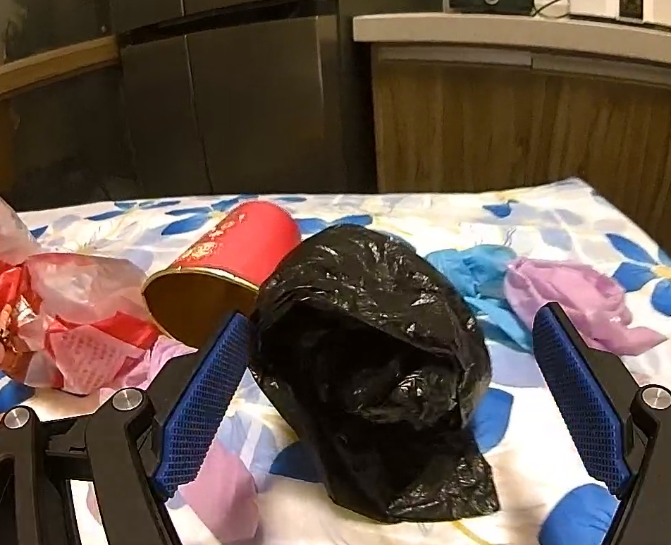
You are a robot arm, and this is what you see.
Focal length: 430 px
In this photo, of pixel (229, 227) and pixel (471, 383), the more distant one is pixel (229, 227).
Between pixel (351, 280) and pixel (282, 483), the lens is nearest to pixel (351, 280).
Of pixel (582, 0) and pixel (610, 440), the one nearer the lens is pixel (610, 440).
